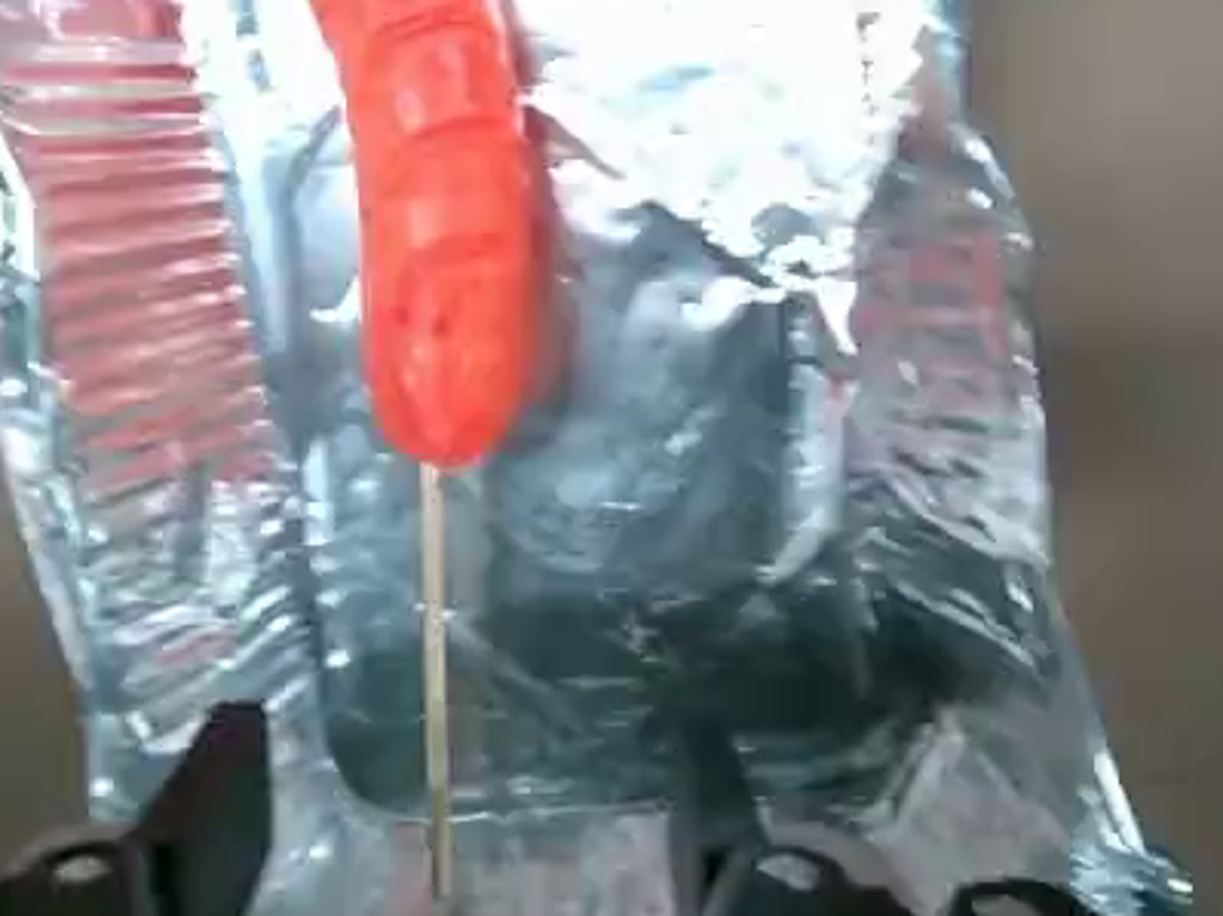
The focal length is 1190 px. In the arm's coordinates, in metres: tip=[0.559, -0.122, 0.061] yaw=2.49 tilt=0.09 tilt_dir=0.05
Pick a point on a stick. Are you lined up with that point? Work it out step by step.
Stick: pixel (433, 693)
Spot straight below the gripper: (520, 588)
Gap right in the picture: about -0.016 m
Gap up in the picture: about -0.021 m
Picture right, in the arm's axes = (cos(yaw), sin(yaw)) = (cos(2.49), sin(2.49)) = (-0.795, 0.606)
Picture up, in the arm's axes = (-sin(yaw), cos(yaw)) = (-0.606, -0.795)
Move = gap right * picture right + gap up * picture up = -0.016 * (-0.795, 0.606) + (-0.021) * (-0.606, -0.795) = (0.025, 0.007) m
Target = tip + move = (0.559, -0.122) + (0.025, 0.007) = (0.584, -0.115) m
Distance to move = sqrt(0.025^2 + 0.007^2) = 0.026 m
Lined up (within 0.02 m)? 0.026 >= 0.02, so no
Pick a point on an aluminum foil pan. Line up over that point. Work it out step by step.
Aluminum foil pan: pixel (930, 482)
Spot straight below the gripper: (520, 588)
Gap right in the picture: about 0.063 m
Gap up in the picture: about 0.031 m
Picture right, in the arm's axes = (cos(yaw), sin(yaw)) = (cos(2.49), sin(2.49)) = (-0.795, 0.606)
Picture up, in the arm's axes = (-sin(yaw), cos(yaw)) = (-0.606, -0.795)
Move = gap right * picture right + gap up * picture up = 0.063 * (-0.795, 0.606) + 0.031 * (-0.606, -0.795) = (-0.069, 0.014) m
Target = tip + move = (0.559, -0.122) + (-0.069, 0.014) = (0.490, -0.108) m
Distance to move = sqrt((-0.069)^2 + 0.014^2) = 0.070 m
Lined up before the move (within 0.02 m)? 0.070 >= 0.02, so no
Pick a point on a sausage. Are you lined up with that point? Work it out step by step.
Sausage: pixel (442, 206)
Spot straight below the gripper: (520, 588)
Gap right in the picture: about -0.011 m
Gap up in the picture: about 0.069 m
Picture right, in the arm's axes = (cos(yaw), sin(yaw)) = (cos(2.49), sin(2.49)) = (-0.795, 0.606)
Picture up, in the arm's axes = (-sin(yaw), cos(yaw)) = (-0.606, -0.795)
Move = gap right * picture right + gap up * picture up = -0.011 * (-0.795, 0.606) + 0.069 * (-0.606, -0.795) = (-0.033, -0.062) m
Target = tip + move = (0.559, -0.122) + (-0.033, -0.062) = (0.526, -0.184) m
Distance to move = sqrt((-0.033)^2 + (-0.062)^2) = 0.070 m
Lined up (within 0.02 m)? 0.070 >= 0.02, so no
